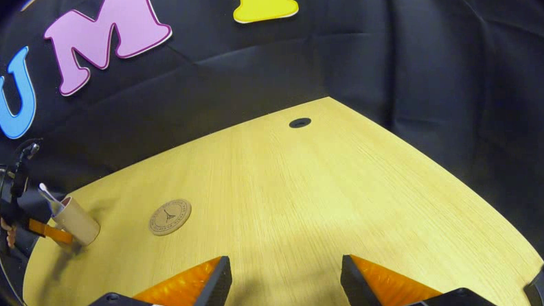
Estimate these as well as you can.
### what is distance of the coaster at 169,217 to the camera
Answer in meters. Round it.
Approx. 0.33 m

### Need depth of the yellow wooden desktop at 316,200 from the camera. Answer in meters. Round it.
Approx. 0.28 m

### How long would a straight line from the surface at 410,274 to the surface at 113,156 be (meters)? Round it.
Approx. 0.79 m

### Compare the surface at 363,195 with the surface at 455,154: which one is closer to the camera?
The surface at 363,195

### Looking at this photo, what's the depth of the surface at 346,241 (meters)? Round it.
Approx. 0.21 m

